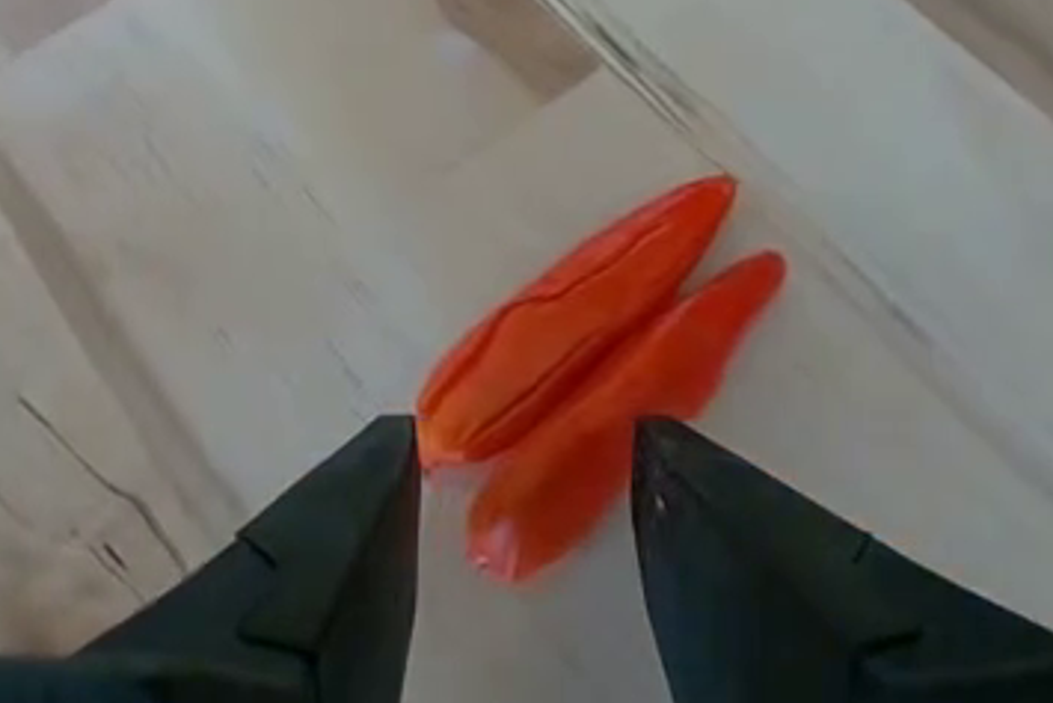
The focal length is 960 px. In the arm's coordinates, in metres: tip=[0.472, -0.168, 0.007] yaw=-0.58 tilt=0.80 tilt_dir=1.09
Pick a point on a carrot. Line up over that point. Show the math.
Carrot: at (523, 354)
Spot straight below the gripper: (538, 482)
Offset right in the picture ≈ -0.001 m
Offset up in the picture ≈ 0.016 m
Picture right, in the arm's axes = (cos(yaw), sin(yaw)) = (cos(-0.58), sin(-0.58)) = (0.836, -0.548)
Picture up, in the arm's axes = (-sin(yaw), cos(yaw)) = (0.548, 0.836)
Move = offset right · picture right + offset up · picture up = -0.001 · (0.836, -0.548) + 0.016 · (0.548, 0.836) = (0.008, 0.014) m
New position = tip + move = (0.472, -0.168) + (0.008, 0.014) = (0.480, -0.154) m
Distance to move = √(0.008² + 0.014²) = 0.016 m
Lined up before moving (within 0.02 m)? 0.016 < 0.02, so yes
